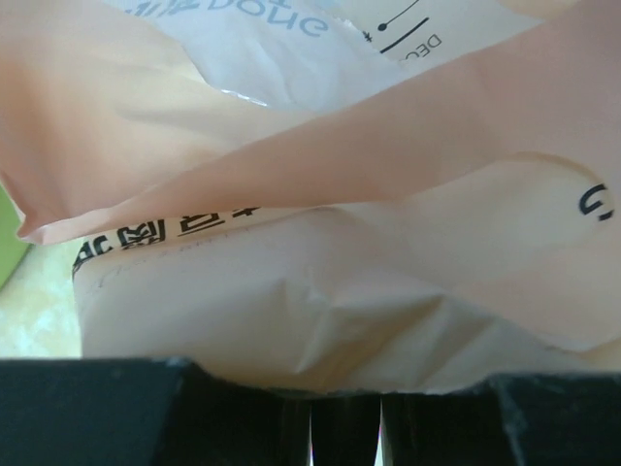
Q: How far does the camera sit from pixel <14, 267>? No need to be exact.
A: about 35 cm
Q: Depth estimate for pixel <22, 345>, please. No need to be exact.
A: about 37 cm
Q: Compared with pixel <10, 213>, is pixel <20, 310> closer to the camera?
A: no
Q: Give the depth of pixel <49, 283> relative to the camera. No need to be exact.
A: about 36 cm
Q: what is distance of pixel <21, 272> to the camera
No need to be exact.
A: about 36 cm
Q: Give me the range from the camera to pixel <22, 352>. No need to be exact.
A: about 37 cm
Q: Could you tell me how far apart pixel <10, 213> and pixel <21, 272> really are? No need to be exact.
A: about 9 cm
